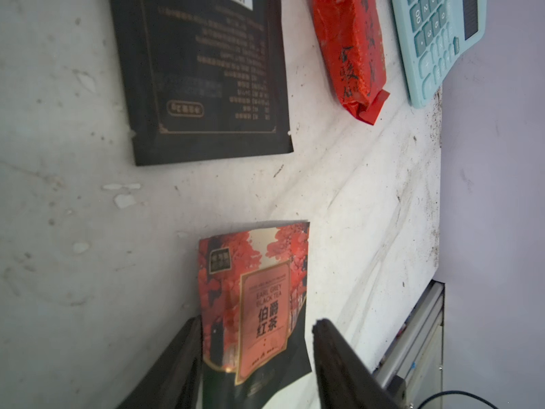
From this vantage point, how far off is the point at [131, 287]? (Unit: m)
0.080 metres

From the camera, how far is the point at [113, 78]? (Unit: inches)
2.8 inches

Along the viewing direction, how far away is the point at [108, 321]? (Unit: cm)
7.5 centimetres

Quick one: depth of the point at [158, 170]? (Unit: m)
0.083 metres

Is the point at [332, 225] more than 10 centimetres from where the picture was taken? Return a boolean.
true

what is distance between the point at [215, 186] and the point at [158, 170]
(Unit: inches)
1.0 inches

